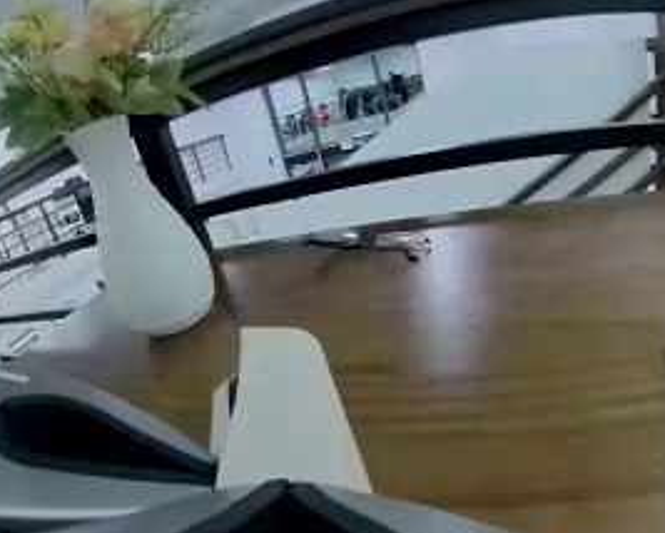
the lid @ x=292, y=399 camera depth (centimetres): 15
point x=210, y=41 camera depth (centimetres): 50
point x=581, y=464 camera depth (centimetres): 14
